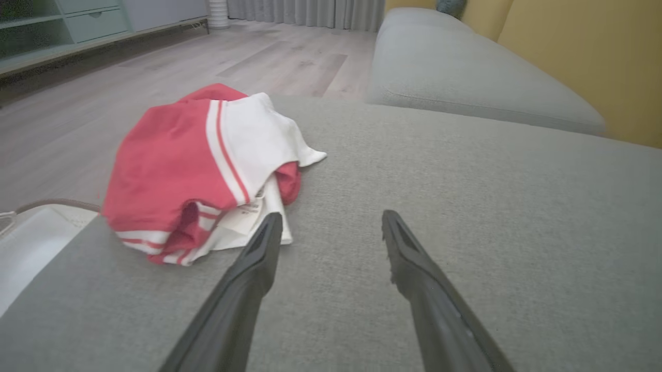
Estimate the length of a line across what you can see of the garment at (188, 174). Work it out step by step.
Physical size ≈ 17.7 cm
Endpoints: (108, 224), (284, 116)
Apparent size = sqrt((284 - 108)^2 + (224 - 116)^2) = 206 px
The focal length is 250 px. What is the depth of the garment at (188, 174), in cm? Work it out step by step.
Distance from the camera = focal length * physical size / apparent size = 250 * 17.7 / 206 = 21.5 cm
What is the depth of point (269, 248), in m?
0.086
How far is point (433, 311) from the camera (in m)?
0.065
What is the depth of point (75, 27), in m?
1.384
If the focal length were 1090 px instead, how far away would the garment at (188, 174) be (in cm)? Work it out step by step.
Distance from the camera = focal length * physical size / apparent size = 1090 * 17.7 / 206 = 93.7 cm
